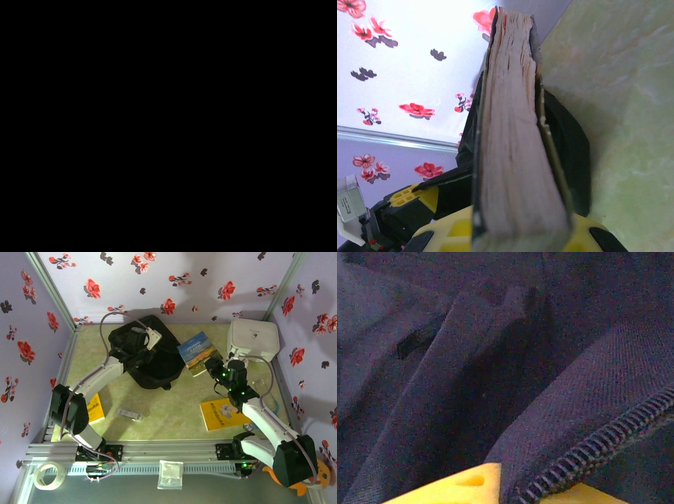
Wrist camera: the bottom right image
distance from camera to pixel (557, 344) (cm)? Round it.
25
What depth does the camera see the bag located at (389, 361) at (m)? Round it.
0.27
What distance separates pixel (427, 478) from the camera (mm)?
223
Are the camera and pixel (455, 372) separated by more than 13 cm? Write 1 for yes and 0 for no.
1
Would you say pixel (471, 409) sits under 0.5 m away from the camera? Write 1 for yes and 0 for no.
1
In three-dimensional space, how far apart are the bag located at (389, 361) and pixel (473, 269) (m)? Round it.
0.09
